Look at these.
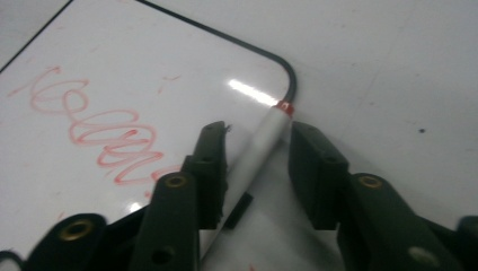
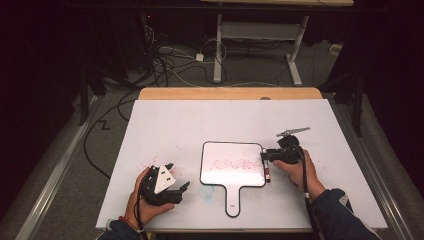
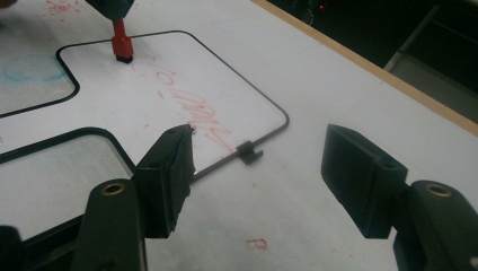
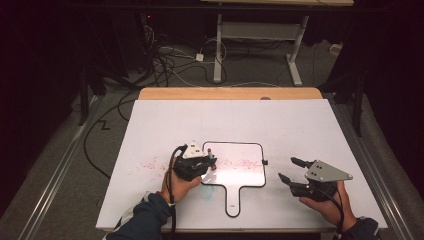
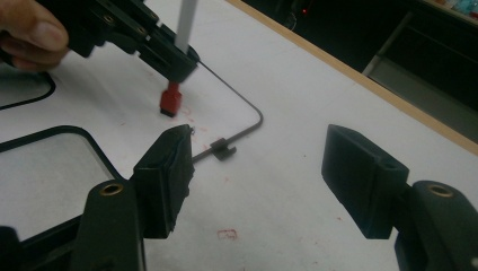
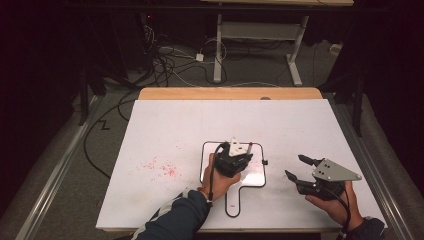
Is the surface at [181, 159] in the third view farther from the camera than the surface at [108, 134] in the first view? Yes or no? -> no
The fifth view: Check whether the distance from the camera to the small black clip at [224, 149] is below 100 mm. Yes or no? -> no
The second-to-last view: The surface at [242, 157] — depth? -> about 226 mm
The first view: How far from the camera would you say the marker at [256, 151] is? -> about 105 mm
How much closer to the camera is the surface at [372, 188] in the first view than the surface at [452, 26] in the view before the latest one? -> 930 mm
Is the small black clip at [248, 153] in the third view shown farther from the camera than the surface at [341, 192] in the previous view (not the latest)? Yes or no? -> yes
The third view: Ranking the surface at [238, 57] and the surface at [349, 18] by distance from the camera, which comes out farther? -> the surface at [349, 18]
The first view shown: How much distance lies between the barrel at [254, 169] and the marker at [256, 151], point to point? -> about 8 mm
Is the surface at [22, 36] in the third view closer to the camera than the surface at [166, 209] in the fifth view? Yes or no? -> no
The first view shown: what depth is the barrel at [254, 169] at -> about 107 mm
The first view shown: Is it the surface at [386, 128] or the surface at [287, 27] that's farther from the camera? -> the surface at [287, 27]
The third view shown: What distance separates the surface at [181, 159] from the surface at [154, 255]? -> about 90 mm
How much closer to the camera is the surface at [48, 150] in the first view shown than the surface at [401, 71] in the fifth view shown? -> 1269 mm
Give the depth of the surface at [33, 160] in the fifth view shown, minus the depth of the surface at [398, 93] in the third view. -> -193 mm
